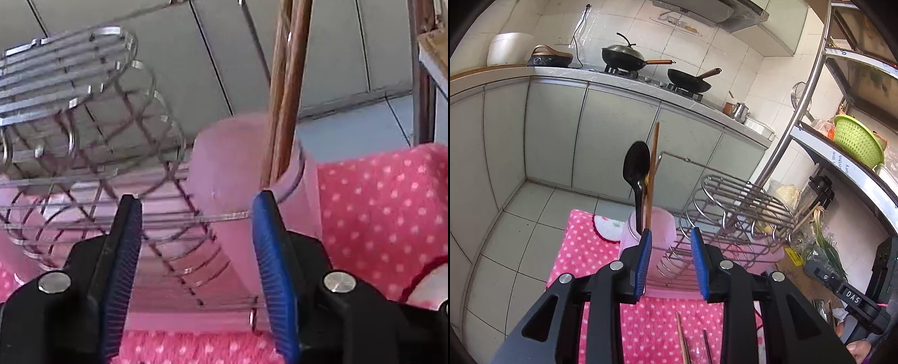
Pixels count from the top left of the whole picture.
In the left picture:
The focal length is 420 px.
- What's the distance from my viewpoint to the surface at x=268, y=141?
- In this image, the depth of the surface at x=268, y=141 is roughly 8.1 inches.
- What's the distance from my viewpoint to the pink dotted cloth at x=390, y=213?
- In this image, the depth of the pink dotted cloth at x=390, y=213 is roughly 13.4 inches.
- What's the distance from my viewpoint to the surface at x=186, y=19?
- In this image, the depth of the surface at x=186, y=19 is roughly 37.3 inches.
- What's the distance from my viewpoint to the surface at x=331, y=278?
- In this image, the depth of the surface at x=331, y=278 is roughly 3.5 inches.
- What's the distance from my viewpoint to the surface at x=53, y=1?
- In this image, the depth of the surface at x=53, y=1 is roughly 35.3 inches.
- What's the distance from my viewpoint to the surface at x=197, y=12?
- In this image, the depth of the surface at x=197, y=12 is roughly 36.8 inches.
